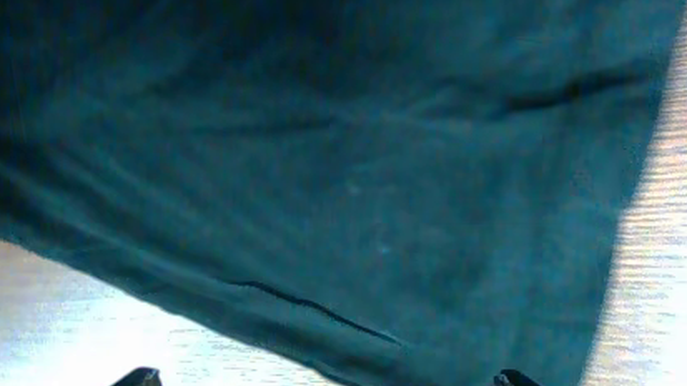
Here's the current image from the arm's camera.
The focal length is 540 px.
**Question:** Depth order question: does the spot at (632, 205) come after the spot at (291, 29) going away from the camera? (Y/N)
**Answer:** N

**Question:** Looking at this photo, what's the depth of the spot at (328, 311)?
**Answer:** 0.220 meters

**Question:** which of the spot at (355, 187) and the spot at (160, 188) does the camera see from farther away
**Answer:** the spot at (160, 188)

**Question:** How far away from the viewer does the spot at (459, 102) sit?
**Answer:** 0.182 meters

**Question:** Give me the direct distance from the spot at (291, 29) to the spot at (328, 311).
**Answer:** 0.111 meters

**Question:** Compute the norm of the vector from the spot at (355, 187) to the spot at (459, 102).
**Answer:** 0.049 meters

